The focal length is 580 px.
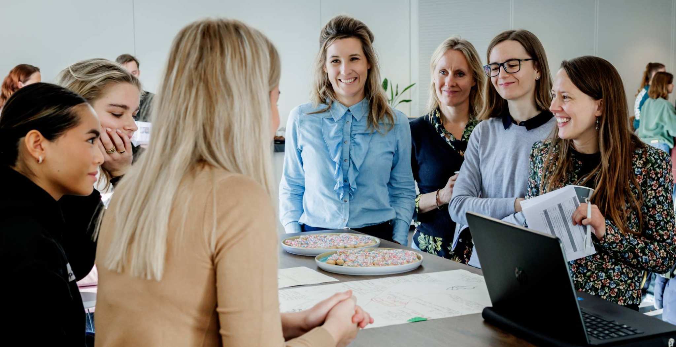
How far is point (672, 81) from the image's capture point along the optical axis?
784 cm

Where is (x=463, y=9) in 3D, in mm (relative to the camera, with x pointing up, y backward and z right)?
(1912, -6777, 1464)

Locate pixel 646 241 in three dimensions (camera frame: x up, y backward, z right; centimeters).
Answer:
(-20, -172, 91)

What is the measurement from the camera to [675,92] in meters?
8.82

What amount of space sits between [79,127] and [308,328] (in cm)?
67

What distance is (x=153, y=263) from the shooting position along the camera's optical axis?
35.0 inches

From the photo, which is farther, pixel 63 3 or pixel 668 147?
pixel 668 147

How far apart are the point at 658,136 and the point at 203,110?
7.04 metres

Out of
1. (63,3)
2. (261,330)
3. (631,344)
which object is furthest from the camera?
(63,3)

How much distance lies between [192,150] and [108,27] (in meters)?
4.92

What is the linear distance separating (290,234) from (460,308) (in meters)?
1.06

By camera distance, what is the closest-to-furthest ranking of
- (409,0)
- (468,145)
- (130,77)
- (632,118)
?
(130,77) < (468,145) < (409,0) < (632,118)

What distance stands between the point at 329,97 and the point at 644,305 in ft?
8.39

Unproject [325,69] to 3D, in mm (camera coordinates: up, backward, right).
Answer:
(451, -2535, -55)

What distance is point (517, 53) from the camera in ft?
7.03

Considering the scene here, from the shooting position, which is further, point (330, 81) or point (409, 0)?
point (409, 0)

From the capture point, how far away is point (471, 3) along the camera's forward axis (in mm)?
6840

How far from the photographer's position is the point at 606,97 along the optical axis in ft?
6.12

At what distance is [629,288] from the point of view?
177 centimetres

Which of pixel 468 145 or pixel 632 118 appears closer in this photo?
pixel 468 145

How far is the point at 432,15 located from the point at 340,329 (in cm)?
599

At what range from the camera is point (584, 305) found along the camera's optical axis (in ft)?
4.36

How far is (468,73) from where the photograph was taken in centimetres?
254
